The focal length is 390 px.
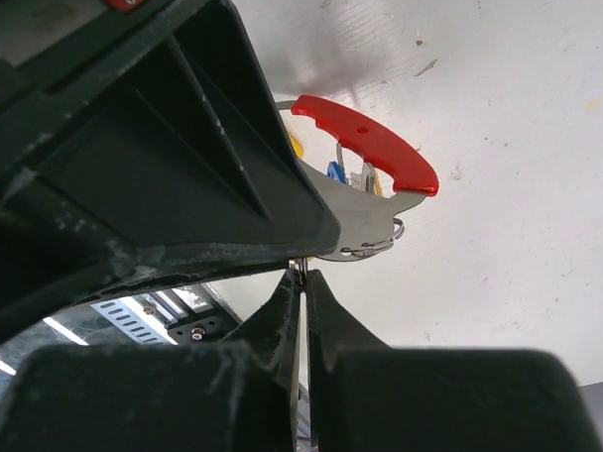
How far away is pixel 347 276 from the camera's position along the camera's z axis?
14.15 inches

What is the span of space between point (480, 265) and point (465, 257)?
20mm

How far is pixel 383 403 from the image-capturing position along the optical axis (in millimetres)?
31

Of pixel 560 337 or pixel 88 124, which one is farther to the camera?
pixel 560 337

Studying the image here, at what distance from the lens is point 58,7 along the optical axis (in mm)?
64

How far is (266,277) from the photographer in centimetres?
36.0

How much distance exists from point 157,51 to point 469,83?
0.23 metres

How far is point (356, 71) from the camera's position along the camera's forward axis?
0.788 ft

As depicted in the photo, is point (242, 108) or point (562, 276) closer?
point (242, 108)

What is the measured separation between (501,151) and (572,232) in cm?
11.9

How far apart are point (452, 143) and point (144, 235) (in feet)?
0.82

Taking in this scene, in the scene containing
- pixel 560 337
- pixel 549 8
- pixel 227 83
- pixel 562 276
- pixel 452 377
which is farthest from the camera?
pixel 560 337

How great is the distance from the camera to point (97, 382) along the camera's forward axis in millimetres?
32

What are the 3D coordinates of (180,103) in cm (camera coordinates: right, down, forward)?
(-2.5, -2.6, 8.1)

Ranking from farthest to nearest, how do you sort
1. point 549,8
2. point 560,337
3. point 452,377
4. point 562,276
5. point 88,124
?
point 560,337 > point 562,276 > point 549,8 > point 88,124 > point 452,377

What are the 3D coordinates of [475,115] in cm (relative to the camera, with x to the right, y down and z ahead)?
(11.8, -7.5, 25.9)

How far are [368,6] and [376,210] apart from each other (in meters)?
0.13

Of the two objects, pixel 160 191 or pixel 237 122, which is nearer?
pixel 160 191

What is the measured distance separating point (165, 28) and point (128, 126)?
0.065 feet

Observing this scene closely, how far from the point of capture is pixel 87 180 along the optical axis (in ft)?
0.22

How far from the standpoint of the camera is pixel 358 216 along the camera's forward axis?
0.16 m

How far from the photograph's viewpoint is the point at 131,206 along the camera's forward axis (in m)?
0.07

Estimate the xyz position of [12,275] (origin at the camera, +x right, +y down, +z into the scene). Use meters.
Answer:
(-0.038, 0.006, 0.051)
